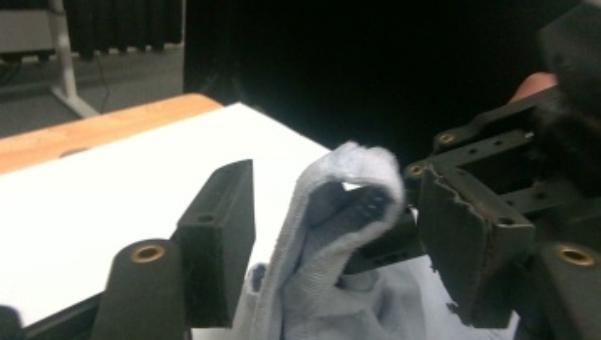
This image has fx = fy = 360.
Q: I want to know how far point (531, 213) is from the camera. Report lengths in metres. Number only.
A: 0.125
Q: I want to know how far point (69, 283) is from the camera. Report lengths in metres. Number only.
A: 0.272
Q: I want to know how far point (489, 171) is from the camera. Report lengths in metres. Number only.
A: 0.154
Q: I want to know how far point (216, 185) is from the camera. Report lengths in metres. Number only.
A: 0.094
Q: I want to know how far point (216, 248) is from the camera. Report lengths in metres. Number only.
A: 0.075
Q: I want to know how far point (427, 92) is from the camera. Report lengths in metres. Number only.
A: 0.758
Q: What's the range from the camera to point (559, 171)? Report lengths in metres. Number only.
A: 0.137
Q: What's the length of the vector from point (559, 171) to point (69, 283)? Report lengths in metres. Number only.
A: 0.317
